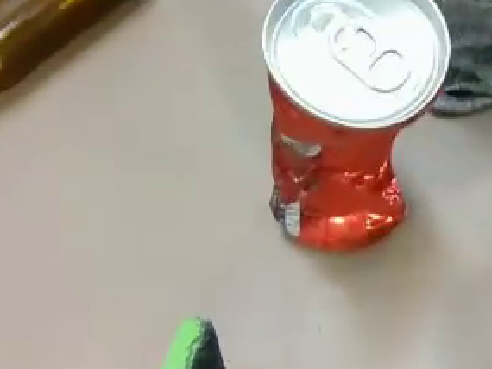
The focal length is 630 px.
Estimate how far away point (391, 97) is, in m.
0.162
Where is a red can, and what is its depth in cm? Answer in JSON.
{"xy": [349, 121], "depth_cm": 16.0}
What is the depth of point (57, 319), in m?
0.271
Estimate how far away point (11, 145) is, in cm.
32.6
